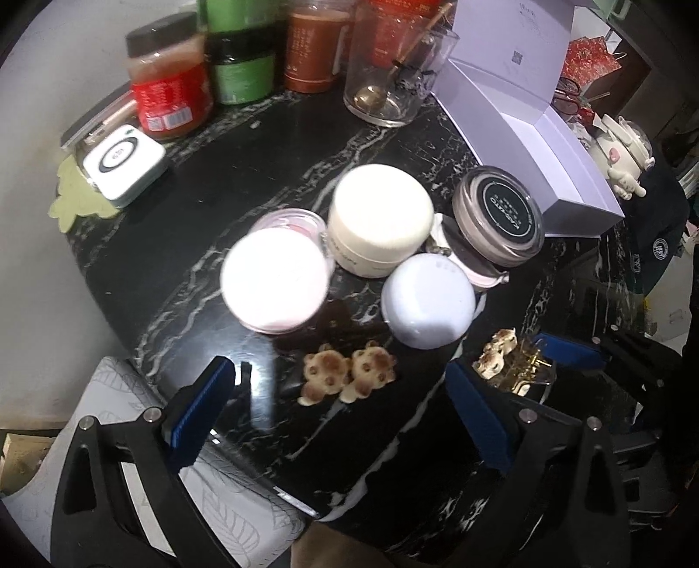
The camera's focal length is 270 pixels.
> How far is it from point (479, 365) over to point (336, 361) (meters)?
0.097 m
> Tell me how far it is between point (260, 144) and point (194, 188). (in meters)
0.059 m
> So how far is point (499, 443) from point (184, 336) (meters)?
0.145 m
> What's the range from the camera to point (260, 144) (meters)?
0.173 m
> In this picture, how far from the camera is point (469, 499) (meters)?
0.113 m
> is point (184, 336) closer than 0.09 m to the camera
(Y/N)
N
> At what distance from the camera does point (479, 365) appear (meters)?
0.142 m
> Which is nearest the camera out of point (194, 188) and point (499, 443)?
point (499, 443)
